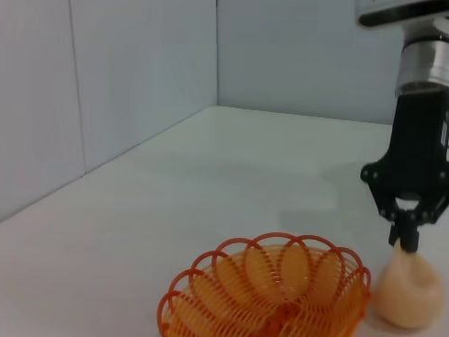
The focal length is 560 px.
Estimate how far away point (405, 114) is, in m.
0.474
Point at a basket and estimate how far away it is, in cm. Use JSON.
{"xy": [264, 305], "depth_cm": 43.1}
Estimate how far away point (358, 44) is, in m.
0.923
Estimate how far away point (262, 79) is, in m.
1.000
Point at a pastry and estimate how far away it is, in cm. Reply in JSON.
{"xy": [409, 292], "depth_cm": 42.3}
